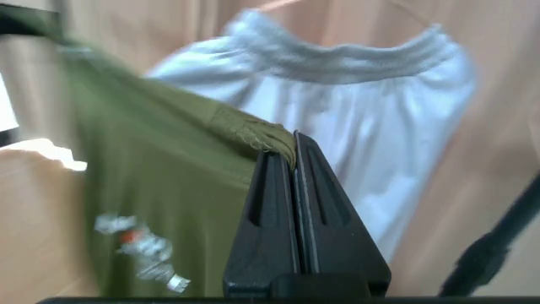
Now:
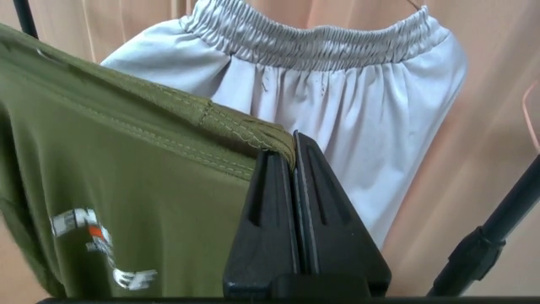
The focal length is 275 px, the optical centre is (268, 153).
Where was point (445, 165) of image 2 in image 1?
[452, 177]
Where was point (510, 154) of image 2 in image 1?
[516, 168]
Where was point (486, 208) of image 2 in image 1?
[492, 219]
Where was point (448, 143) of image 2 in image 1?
[456, 155]
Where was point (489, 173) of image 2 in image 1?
[496, 186]
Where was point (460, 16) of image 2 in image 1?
[469, 35]
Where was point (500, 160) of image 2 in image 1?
[507, 173]
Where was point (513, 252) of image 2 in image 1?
[519, 265]
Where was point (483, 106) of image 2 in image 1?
[491, 121]
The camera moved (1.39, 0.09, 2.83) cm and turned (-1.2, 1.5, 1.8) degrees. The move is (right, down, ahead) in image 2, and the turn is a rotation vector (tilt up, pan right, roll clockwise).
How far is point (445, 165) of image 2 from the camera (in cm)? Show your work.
In image 1: (452, 177)
Lens distortion: small
With the camera's turn undone = (452, 177) rotated by (1.2, -1.5, -1.8) degrees = (442, 165)
Parallax in x = 442 - 445 = -3 px, too small to triangulate
Depth by eye ≈ 56.4 cm
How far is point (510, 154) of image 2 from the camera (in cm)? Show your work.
In image 1: (516, 168)
Lens distortion: small
With the camera's turn undone = (516, 168) rotated by (1.2, -1.5, -1.8) degrees = (503, 154)
Parallax in x = 503 - 510 = -7 px, too small to triangulate
Depth by eye ≈ 50.7 cm
